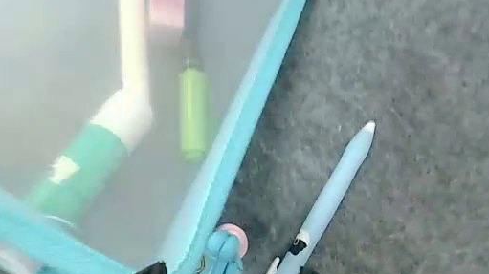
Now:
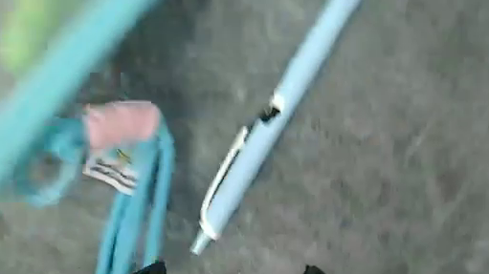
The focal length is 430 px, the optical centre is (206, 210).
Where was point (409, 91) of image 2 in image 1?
[407, 230]
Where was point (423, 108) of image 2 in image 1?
[420, 244]
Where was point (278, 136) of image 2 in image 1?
[304, 263]
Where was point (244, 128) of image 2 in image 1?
[277, 258]
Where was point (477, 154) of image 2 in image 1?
out of view
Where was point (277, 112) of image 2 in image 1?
[302, 243]
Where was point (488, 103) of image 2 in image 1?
[473, 241]
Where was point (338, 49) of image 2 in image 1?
[348, 196]
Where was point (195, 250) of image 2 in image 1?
out of view
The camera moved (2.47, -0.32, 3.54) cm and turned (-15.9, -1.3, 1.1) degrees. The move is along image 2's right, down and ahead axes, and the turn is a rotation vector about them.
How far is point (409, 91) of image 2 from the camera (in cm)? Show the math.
Match in image 1: (407, 230)
Lens distortion: small
Corrected for the turn = (407, 230) rotated by (15.9, 1.3, -1.1) degrees = (424, 104)
Parallax in x = 424 - 409 = 15 px
Pixels from centre = 424 - 206 = 218 px
Depth = (focal length * move right - pixels from centre * move ahead) / parallax = (430 * 2.47 - 218 * 3.54) / 15 = (1062.1 - 771.72) / 15 = 290.38 / 15 = 19.4 cm
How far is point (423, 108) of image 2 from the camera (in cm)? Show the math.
Match in image 1: (420, 244)
Lens distortion: small
Corrected for the turn = (420, 244) rotated by (15.9, 1.3, -1.1) degrees = (436, 119)
Parallax in x = 436 - 423 = 13 px
Pixels from centre = 436 - 206 = 230 px
Depth = (focal length * move right - pixels from centre * move ahead) / parallax = (430 * 2.47 - 230 * 3.54) / 13 = (1062.1 - 814.2) / 13 = 247.9 / 13 = 19.1 cm
